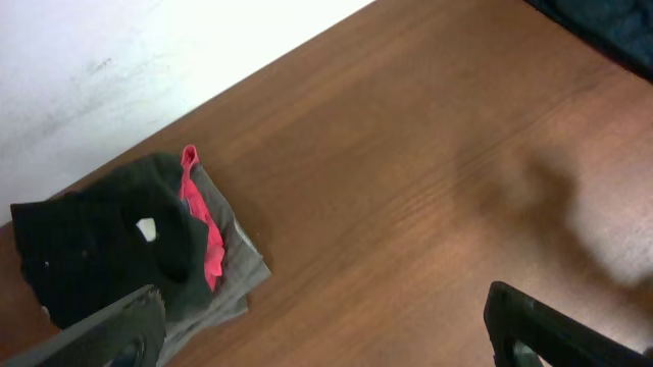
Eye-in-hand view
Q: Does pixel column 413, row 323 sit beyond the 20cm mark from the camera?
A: yes
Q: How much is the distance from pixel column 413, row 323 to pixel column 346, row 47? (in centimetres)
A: about 52.2cm
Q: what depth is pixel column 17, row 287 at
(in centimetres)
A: about 54.7cm
